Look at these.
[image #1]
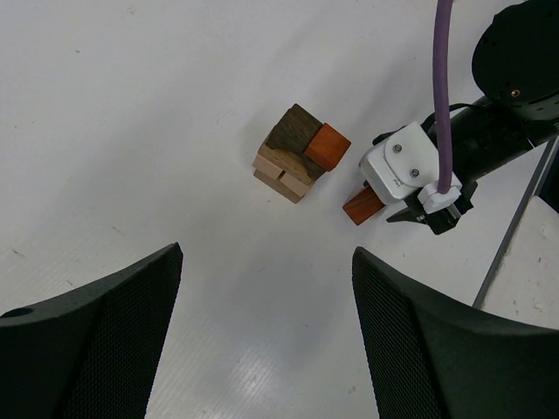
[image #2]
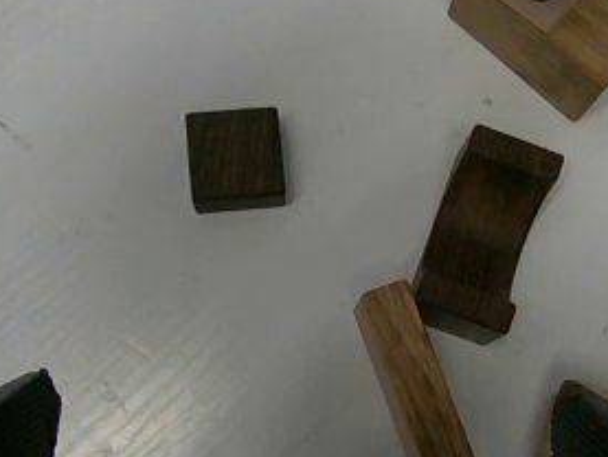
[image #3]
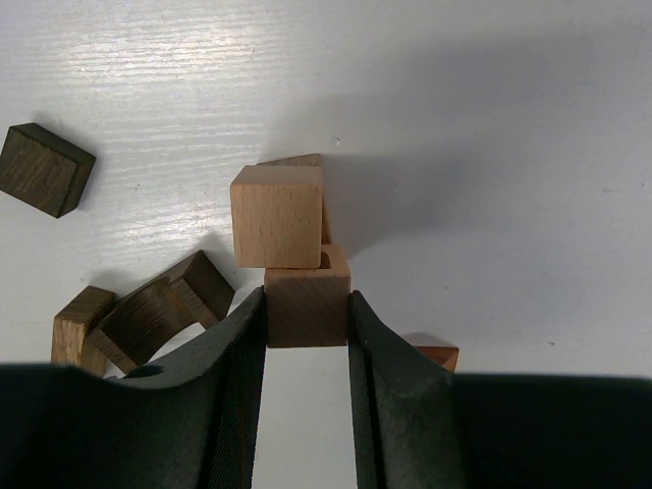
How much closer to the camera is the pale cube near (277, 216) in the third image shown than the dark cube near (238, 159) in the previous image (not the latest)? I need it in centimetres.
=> 14.4 centimetres
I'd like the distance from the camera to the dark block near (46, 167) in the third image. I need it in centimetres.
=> 16.8 centimetres
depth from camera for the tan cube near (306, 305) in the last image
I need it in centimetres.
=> 13.9 centimetres
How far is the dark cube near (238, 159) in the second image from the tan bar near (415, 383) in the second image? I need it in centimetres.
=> 9.1 centimetres
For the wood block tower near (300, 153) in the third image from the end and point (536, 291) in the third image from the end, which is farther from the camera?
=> Point (536, 291) in the third image from the end
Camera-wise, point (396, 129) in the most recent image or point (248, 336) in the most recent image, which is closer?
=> Point (248, 336) in the most recent image
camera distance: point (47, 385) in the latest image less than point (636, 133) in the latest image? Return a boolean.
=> True
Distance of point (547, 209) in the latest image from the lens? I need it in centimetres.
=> 19.4 centimetres
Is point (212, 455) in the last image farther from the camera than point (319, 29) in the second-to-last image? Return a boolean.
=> False
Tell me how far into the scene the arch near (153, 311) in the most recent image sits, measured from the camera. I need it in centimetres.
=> 19.8 centimetres
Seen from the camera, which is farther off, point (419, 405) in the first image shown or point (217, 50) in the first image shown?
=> Point (217, 50) in the first image shown
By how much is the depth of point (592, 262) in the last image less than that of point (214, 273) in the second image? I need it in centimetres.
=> 7.5 centimetres
